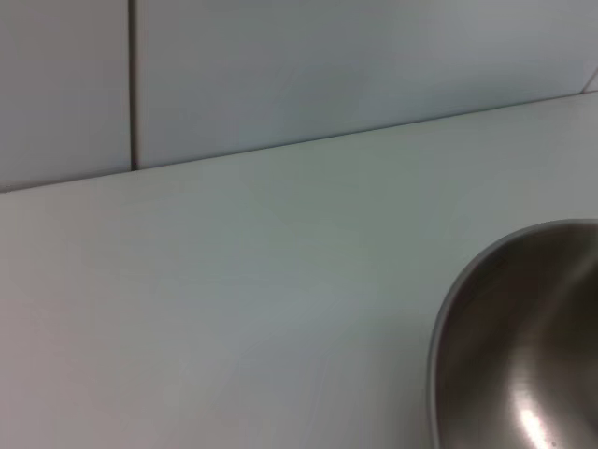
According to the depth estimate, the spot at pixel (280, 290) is 12.0 inches from the camera.
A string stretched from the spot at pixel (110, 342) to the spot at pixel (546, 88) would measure 15.7 inches.
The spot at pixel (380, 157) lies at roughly 15.6 inches from the camera.
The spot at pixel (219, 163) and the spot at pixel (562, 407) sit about 9.1 inches from each other.
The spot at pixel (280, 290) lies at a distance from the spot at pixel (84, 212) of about 4.6 inches.
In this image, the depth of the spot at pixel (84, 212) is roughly 12.4 inches.
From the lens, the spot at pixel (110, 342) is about 10.5 inches away.
